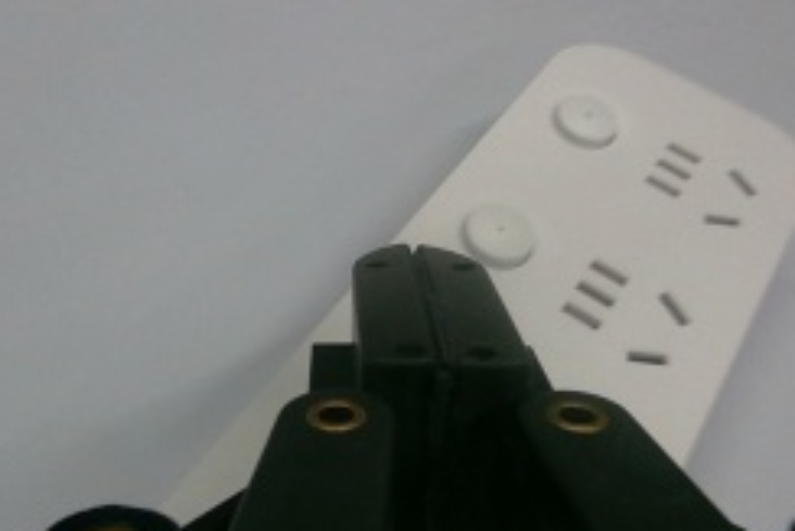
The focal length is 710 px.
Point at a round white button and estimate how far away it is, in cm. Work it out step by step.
Position in the image: (496, 236)
Edge pixels: (482, 205), (513, 267)
Span in pixels = √((513 − 482)² + (267 − 205)²) = 69 px
Physical span ≈ 1.5 cm
Distance = focal length × physical span / span in pixels = 710 × 1.5 / 69 = 15.4 cm
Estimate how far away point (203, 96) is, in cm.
20.4
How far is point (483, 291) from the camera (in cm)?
10.0
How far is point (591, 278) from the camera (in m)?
0.144
